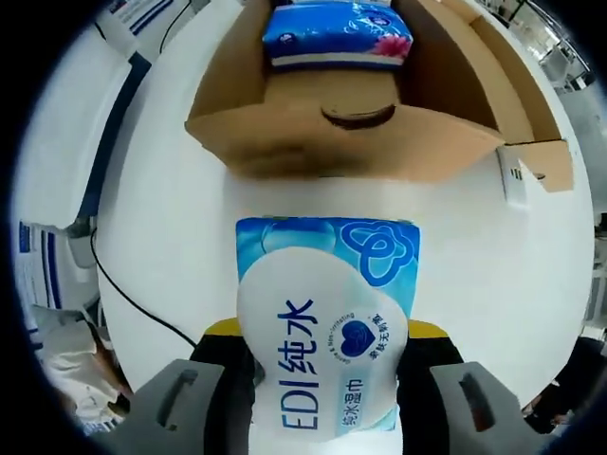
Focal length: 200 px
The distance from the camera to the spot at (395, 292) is 7.3 cm.
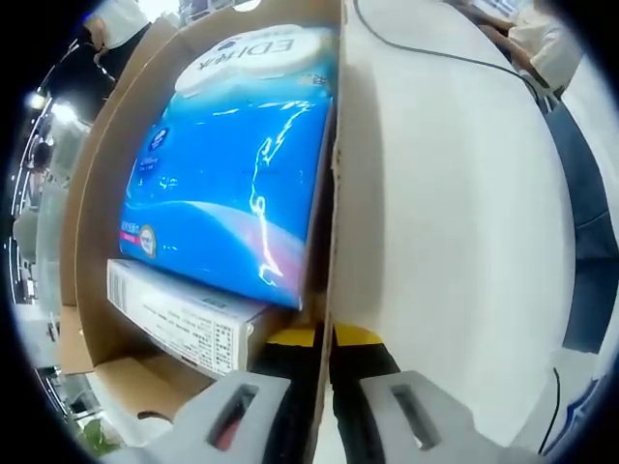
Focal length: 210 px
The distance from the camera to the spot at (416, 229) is 12.3 cm.
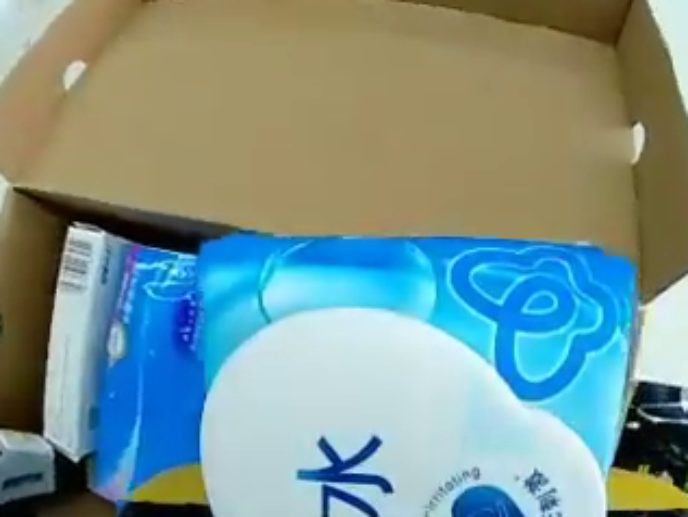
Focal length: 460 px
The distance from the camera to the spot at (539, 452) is 6.4 cm.
